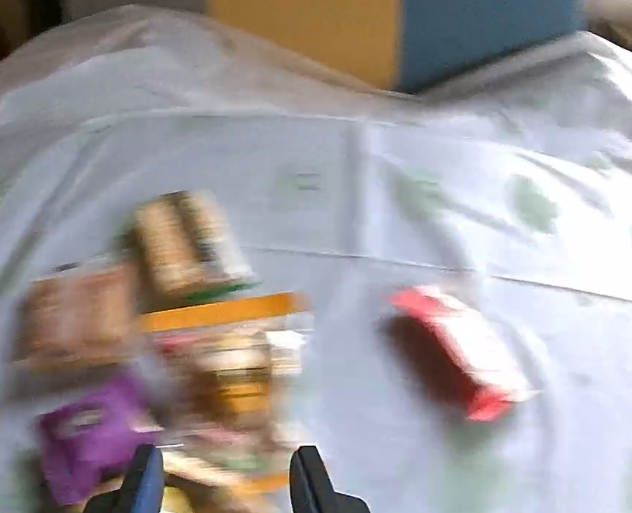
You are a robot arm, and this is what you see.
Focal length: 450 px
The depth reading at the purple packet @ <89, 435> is 0.17 metres.
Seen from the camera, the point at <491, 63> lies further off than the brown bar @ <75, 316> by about 0.57 metres.
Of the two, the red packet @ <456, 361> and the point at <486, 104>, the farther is the point at <486, 104>.
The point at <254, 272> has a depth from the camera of 0.28 metres.
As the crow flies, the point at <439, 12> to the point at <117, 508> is 0.91 metres.
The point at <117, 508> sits 0.07 metres from the camera.
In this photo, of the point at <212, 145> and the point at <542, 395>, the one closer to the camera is the point at <542, 395>.
